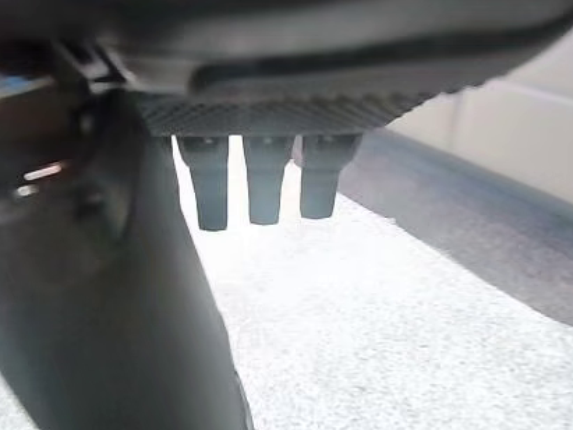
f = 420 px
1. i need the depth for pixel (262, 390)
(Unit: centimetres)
55.0 centimetres.
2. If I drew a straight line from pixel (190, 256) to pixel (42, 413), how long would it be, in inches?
1.4 inches.
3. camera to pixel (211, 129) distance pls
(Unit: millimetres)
78 millimetres.
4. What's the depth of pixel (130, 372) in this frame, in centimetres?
6.4 centimetres.
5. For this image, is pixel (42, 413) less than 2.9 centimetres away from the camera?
No.
